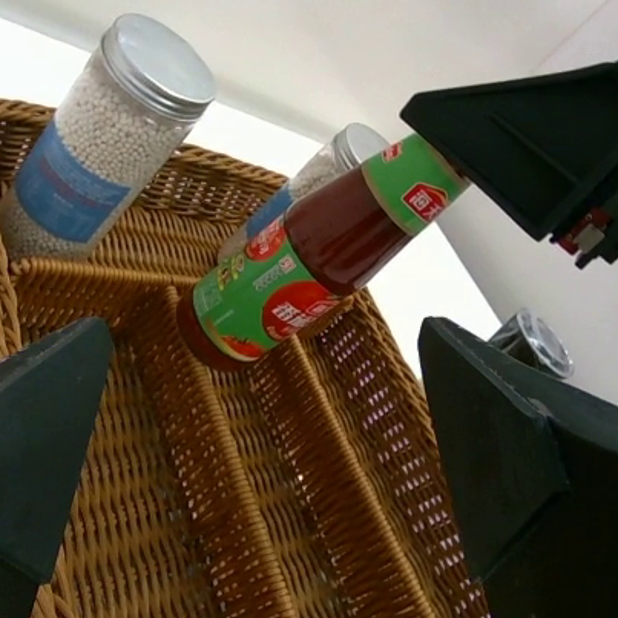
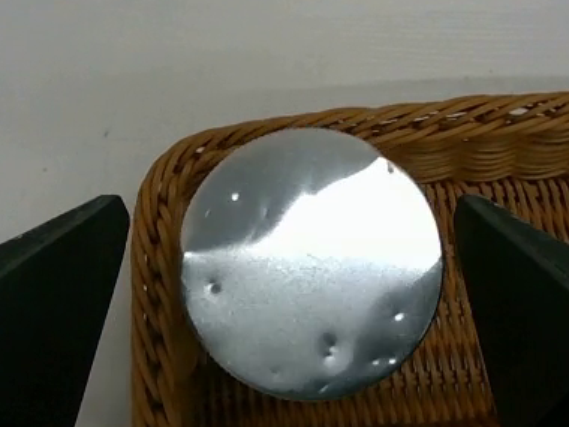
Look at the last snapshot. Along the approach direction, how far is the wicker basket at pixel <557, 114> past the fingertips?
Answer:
8.5 centimeters
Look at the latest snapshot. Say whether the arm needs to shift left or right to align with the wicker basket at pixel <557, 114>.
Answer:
right
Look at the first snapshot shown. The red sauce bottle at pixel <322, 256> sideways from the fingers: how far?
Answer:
right 2.3 centimeters
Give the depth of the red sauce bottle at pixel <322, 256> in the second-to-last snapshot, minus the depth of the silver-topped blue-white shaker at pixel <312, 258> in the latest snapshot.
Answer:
13.1 centimeters
